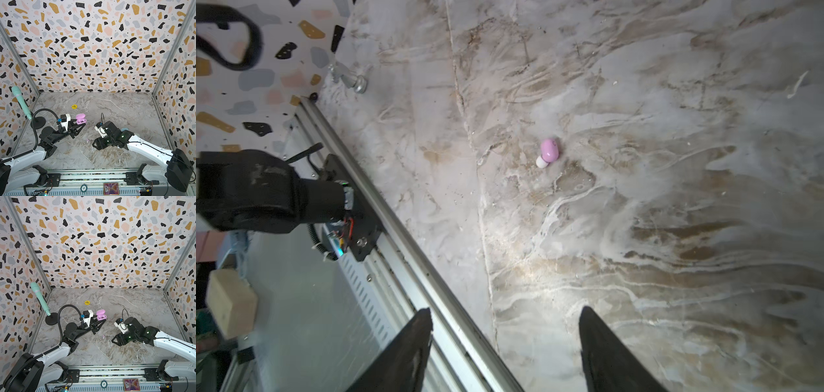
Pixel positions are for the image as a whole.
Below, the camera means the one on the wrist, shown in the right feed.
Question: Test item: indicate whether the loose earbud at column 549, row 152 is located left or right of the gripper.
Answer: Right

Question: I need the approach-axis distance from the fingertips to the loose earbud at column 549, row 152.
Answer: 140 mm

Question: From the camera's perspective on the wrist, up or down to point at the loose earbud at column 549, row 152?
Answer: Up

